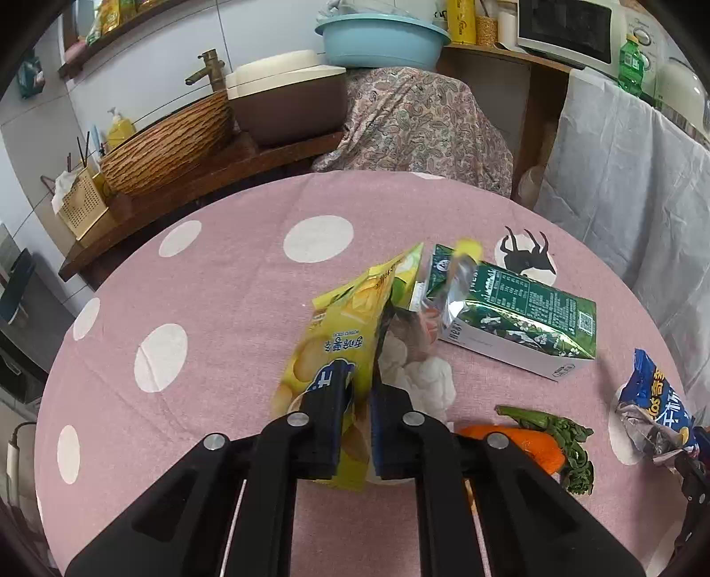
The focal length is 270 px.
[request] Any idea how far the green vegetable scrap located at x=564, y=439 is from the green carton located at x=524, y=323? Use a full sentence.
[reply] The vector from the green vegetable scrap located at x=564, y=439 to the green carton located at x=524, y=323 has a length of 7.9 centimeters.
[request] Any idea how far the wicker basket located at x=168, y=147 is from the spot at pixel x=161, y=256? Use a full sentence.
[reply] The vector from the wicker basket located at x=168, y=147 to the spot at pixel x=161, y=256 has a length of 29.3 centimeters.
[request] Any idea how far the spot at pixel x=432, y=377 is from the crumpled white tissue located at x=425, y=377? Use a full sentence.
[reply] The vector from the spot at pixel x=432, y=377 to the crumpled white tissue located at x=425, y=377 has a length of 0.4 centimeters.
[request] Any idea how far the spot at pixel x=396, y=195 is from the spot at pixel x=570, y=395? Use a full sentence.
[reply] The vector from the spot at pixel x=396, y=195 to the spot at pixel x=570, y=395 has a length of 26.2 centimeters.
